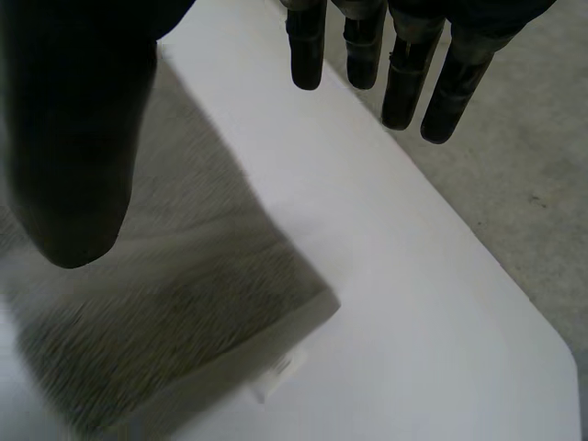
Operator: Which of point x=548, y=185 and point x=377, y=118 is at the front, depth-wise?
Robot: point x=548, y=185
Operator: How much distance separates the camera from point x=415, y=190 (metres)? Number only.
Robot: 0.590
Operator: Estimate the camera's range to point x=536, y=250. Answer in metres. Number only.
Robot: 0.577
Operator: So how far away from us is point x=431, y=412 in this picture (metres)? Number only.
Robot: 0.302
